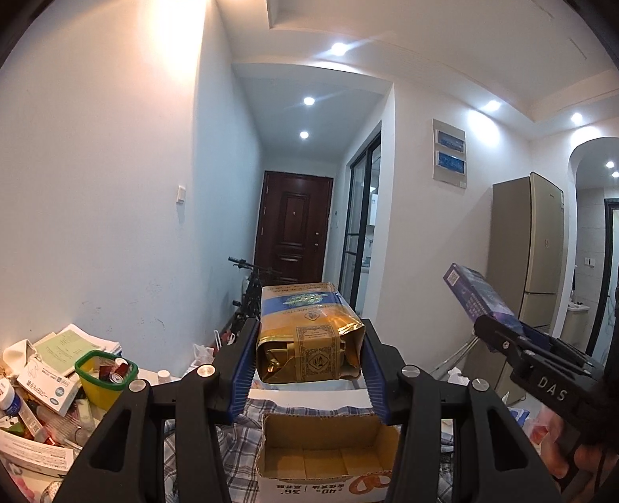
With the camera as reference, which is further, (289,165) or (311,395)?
(289,165)

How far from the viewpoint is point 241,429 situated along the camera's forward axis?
1.122 feet

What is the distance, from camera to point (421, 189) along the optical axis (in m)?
1.513

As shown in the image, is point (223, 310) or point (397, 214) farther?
point (223, 310)

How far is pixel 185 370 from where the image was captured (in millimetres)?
1330

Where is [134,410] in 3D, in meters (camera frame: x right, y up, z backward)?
(-0.052, -0.047, -0.047)

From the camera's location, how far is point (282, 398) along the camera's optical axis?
0.492 m

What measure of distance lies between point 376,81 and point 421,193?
37.60 inches

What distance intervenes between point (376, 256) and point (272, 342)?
1659 mm

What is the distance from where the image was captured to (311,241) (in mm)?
4168

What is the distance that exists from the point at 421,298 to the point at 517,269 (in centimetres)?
77.8

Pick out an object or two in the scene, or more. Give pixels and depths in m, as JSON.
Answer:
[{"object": "open cardboard box", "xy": [326, 449], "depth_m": 0.322}, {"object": "gold-and-blue pack", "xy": [309, 342], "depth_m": 0.093}]

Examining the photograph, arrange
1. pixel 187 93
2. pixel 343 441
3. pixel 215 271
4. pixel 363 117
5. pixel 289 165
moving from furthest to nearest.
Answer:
pixel 289 165 > pixel 363 117 > pixel 215 271 > pixel 187 93 > pixel 343 441

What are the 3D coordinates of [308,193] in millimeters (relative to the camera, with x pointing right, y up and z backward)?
(-13, 1007, -4123)

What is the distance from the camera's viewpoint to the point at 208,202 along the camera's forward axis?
5.496ft

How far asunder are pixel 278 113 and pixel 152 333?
8.070 feet

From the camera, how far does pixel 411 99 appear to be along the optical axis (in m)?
1.472

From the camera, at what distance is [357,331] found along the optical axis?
0.099m
